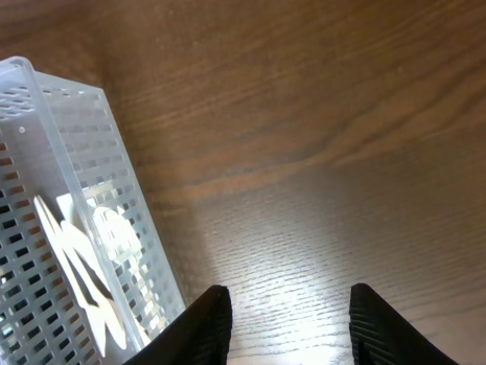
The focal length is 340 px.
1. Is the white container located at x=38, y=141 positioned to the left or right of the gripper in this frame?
left
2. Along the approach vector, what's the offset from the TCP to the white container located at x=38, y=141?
22.9cm
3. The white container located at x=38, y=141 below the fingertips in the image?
no
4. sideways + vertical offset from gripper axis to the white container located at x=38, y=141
left by 23.1cm / down by 2.1cm
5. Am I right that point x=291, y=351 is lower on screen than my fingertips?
yes
